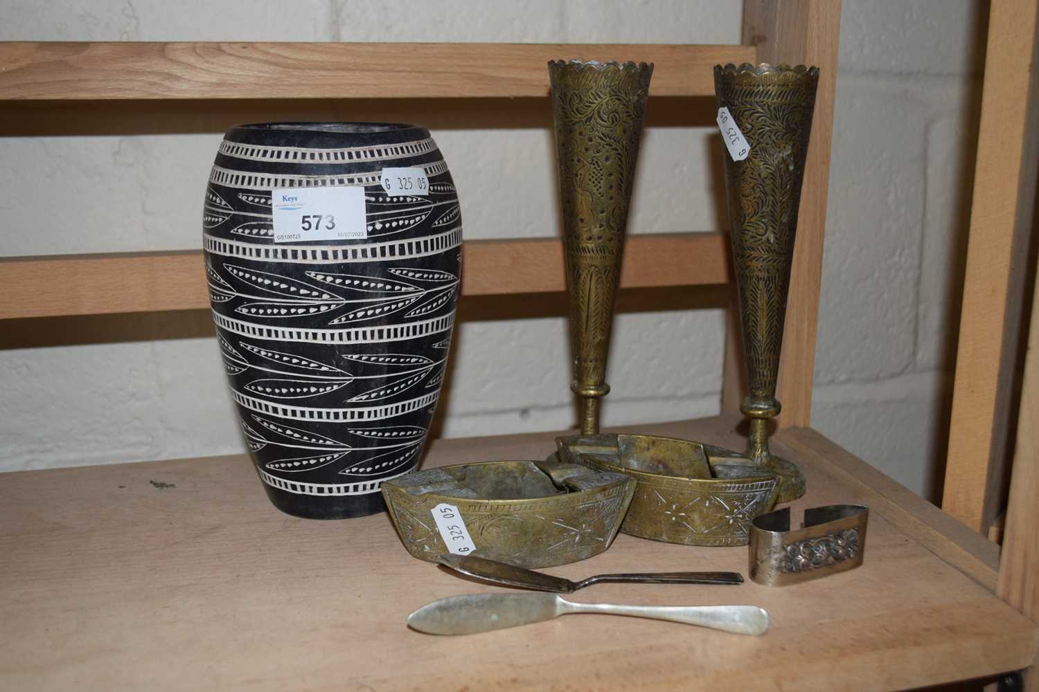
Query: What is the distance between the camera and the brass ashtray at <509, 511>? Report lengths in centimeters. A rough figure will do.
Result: Around 64 centimeters.
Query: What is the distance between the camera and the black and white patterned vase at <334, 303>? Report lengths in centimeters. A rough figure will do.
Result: Around 66 centimeters.
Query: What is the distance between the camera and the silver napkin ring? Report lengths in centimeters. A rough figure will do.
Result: Around 66 centimeters.
